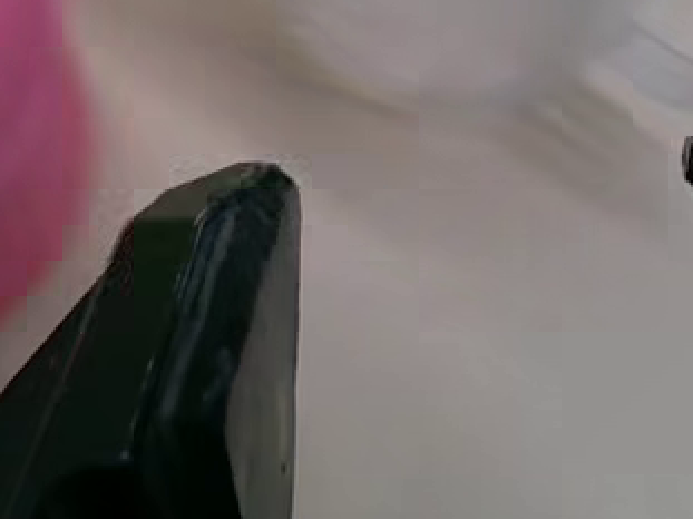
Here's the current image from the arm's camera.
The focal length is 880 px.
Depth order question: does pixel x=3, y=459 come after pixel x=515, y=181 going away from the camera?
no

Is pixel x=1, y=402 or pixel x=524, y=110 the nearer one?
pixel x=1, y=402

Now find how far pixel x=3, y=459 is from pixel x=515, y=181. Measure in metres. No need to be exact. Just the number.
0.14

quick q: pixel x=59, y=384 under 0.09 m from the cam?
yes

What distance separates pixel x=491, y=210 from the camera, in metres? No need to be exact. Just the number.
0.18

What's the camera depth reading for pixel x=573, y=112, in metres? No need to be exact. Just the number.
0.18

